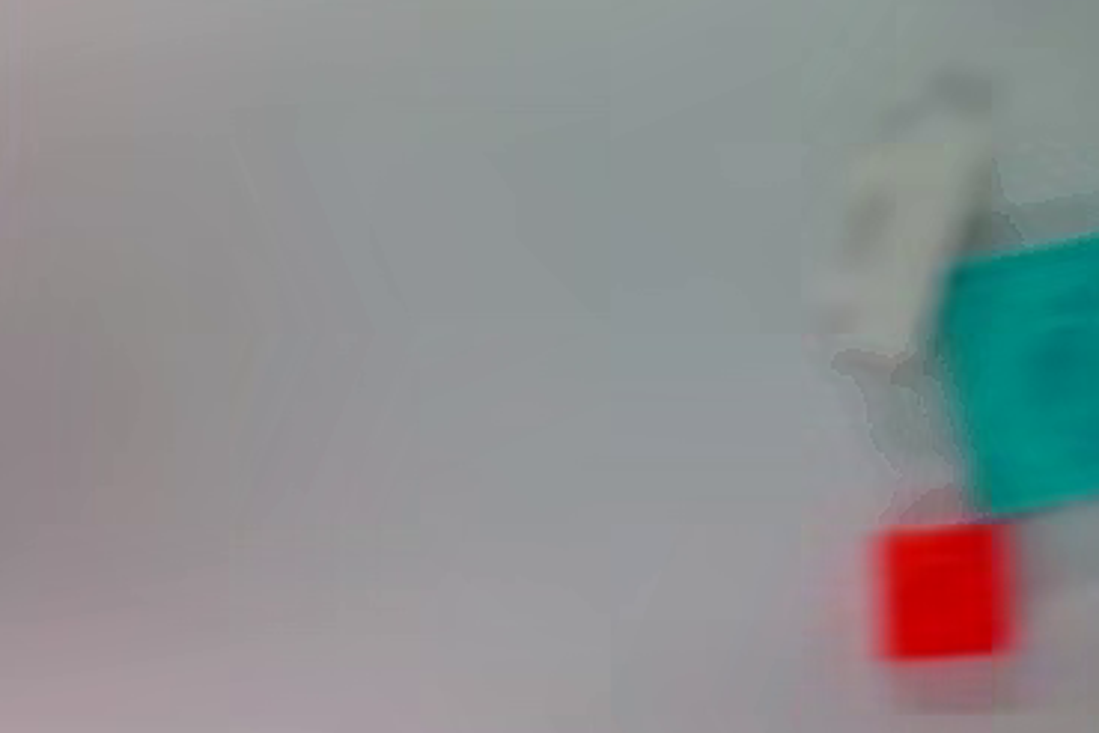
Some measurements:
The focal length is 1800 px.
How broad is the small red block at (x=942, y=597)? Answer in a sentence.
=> The small red block at (x=942, y=597) has a width of 0.018 m.
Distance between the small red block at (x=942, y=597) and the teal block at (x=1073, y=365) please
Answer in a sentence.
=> Going straight from the small red block at (x=942, y=597) to the teal block at (x=1073, y=365) covers 0.034 m.
